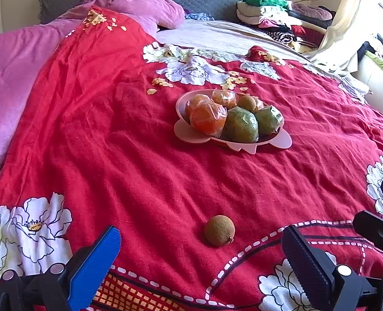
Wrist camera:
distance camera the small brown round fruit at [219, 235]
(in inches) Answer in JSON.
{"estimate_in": 6.1}

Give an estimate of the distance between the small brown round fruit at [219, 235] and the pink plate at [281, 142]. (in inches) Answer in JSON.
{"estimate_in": 6.2}

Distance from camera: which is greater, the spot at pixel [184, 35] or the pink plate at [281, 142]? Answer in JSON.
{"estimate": "spot at pixel [184, 35]"}

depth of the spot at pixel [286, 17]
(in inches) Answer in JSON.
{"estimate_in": 52.4}

